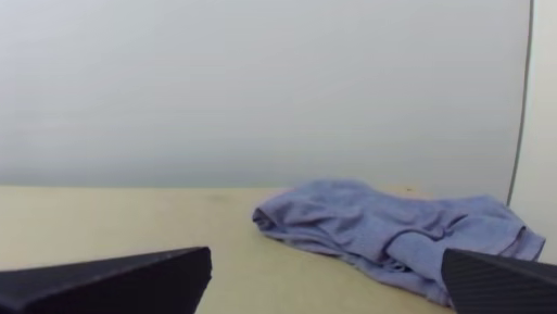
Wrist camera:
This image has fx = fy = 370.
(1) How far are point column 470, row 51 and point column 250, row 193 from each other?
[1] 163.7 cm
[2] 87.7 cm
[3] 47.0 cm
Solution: 3
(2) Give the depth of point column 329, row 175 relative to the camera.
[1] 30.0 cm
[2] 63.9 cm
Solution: 2
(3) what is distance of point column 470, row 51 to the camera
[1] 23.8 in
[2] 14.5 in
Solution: 1
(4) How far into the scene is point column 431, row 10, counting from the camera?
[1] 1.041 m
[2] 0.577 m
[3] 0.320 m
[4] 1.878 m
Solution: 2
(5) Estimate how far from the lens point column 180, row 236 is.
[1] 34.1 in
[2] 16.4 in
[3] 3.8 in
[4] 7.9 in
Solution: 2
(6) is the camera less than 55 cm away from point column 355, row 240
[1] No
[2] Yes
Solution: 2
